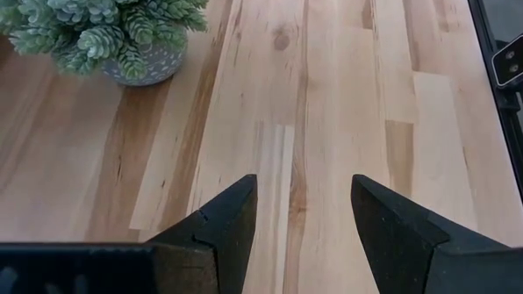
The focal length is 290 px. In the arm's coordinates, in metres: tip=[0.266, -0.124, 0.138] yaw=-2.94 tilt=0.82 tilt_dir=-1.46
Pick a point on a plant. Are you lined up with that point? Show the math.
Plant: at (82, 18)
Where the gripper would land, going straight down: (279, 239)
Gap right in the image ≈ -0.141 m
Gap up in the image ≈ 0.123 m
Image right, in the arm's axes = (cos(yaw), sin(yaw)) = (cos(-2.94), sin(-2.94)) = (-0.980, -0.200)
Image up, in the arm's axes = (-sin(yaw), cos(yaw)) = (0.200, -0.980)
Move = gap right × image right + gap up × image up = -0.141 × (-0.980, -0.200) + 0.123 × (0.200, -0.980) = (0.163, -0.092) m
New position = tip + move = (0.266, -0.124) + (0.163, -0.092) = (0.429, -0.216) m
Length of the move = √(0.163² + (-0.092)²) = 0.187 m
Lined up (within 0.02 m)? 0.187 ≥ 0.02, so no
